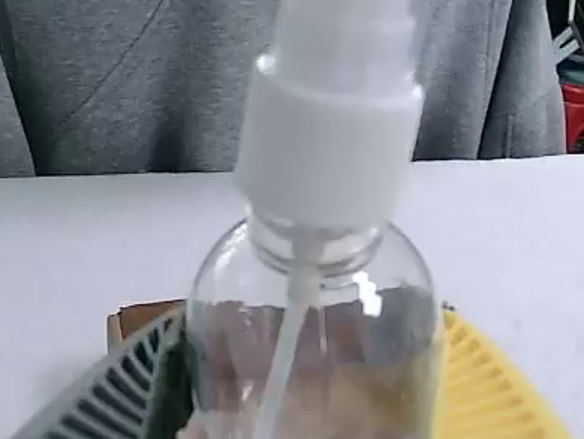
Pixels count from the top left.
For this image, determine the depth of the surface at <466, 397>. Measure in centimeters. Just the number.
9.1

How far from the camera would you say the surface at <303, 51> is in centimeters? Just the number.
7.6

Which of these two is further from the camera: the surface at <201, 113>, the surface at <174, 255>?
surface at <201, 113>

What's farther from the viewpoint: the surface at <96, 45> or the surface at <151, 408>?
surface at <96, 45>

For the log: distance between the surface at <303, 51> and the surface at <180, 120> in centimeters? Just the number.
40.0

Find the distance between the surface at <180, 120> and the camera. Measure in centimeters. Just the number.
46.5

